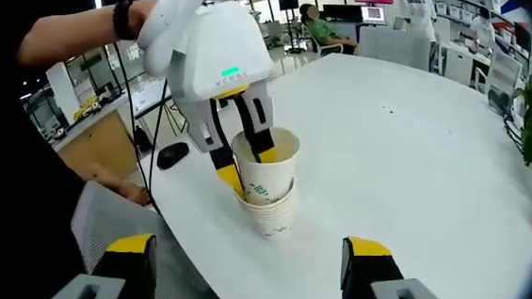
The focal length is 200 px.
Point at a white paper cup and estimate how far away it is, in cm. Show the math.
Position in the image: (266, 180)
Endpoints: (239, 170), (293, 162)
Size in pixels = √((293 − 239)² + (170 − 162)²) = 55 px
True size ≈ 5.7 cm
Depth = focal length × true size / size in pixels = 200 × 5.7 / 55 = 20.7 cm
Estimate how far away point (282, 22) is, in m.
4.991
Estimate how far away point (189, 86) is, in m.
0.108
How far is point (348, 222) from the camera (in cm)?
26.8
